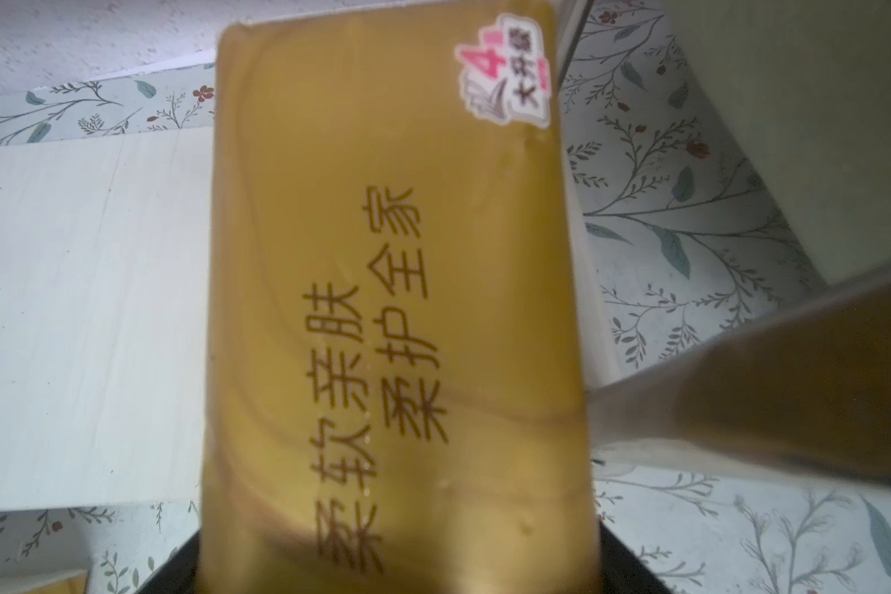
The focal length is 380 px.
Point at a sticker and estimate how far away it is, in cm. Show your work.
Position in the image: (504, 78)
Opposite edges: (460, 77), (549, 68)
Span in pixels = √((549 - 460)² + (77 - 68)²) = 89 px
True span ≈ 1.9 cm
Distance = focal length · true span / span in pixels = 380 · 1.9 / 89 = 8.1 cm
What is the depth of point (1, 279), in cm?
20.9
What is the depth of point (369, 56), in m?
0.079
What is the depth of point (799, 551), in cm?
19.7
